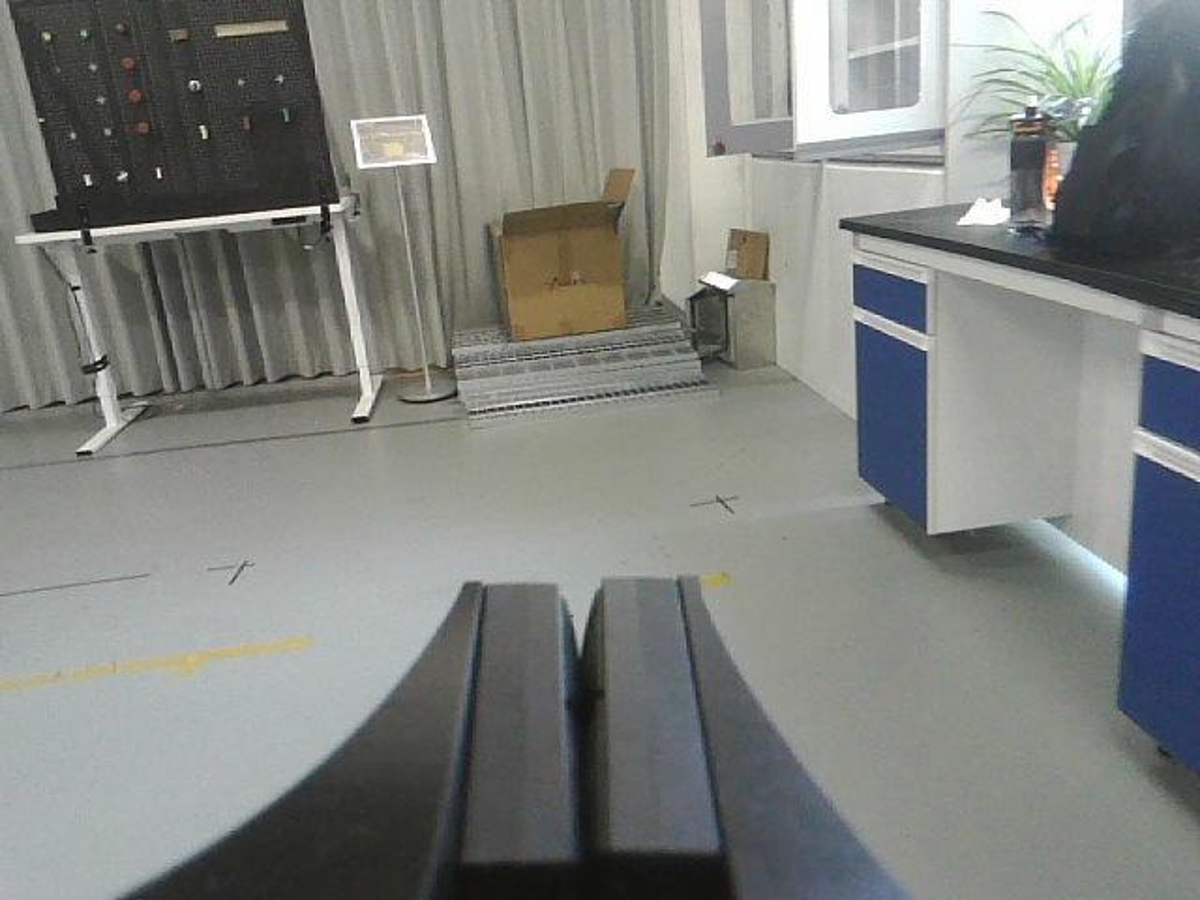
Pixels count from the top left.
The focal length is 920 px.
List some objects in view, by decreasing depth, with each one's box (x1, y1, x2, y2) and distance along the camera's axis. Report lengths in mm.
- gray curtain: [0, 0, 668, 411]; 4157 mm
- cardboard box: [726, 229, 769, 279]; 3864 mm
- cardboard box: [499, 169, 636, 339]; 3771 mm
- white standing desk: [15, 197, 382, 456]; 3629 mm
- white sign stand: [351, 114, 458, 403]; 3617 mm
- black pegboard: [9, 0, 338, 231]; 3335 mm
- green potted plant: [962, 11, 1119, 144]; 2168 mm
- blue and white cabinet: [853, 249, 1080, 534]; 1993 mm
- crumpled white tissue: [958, 199, 1011, 225]; 1991 mm
- dark water bottle: [1009, 99, 1052, 232]; 1704 mm
- blue and white cabinet: [1119, 332, 1200, 771]; 1363 mm
- black backpack: [1048, 0, 1200, 257]; 1356 mm

